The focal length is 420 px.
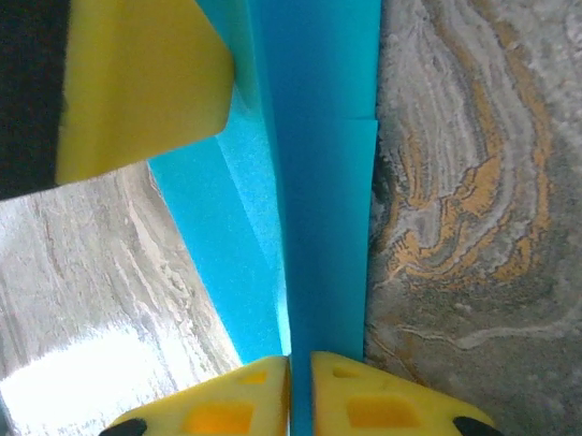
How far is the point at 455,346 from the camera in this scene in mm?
75

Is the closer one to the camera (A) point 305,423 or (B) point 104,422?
(A) point 305,423

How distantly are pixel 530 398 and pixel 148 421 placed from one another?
0.200 ft

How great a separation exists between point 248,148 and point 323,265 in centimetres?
3.3

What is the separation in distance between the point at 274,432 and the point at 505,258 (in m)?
0.046

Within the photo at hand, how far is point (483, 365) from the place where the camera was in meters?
0.072

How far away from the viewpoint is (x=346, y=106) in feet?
0.265

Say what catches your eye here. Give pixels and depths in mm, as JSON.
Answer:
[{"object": "paper", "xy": [322, 172], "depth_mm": 84}]

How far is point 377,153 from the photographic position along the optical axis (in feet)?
0.270

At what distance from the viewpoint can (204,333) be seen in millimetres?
127

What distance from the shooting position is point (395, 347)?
0.274ft

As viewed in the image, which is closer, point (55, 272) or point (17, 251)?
point (55, 272)

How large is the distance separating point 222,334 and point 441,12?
0.096m

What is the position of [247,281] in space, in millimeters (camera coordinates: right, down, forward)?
(-11, 16, 109)

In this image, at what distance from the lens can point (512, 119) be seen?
2.58 inches

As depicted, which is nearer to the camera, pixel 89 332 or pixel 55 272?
pixel 89 332

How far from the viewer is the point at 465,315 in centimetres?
7.3

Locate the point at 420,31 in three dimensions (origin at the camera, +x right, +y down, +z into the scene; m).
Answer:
(0.023, -0.033, 0.074)
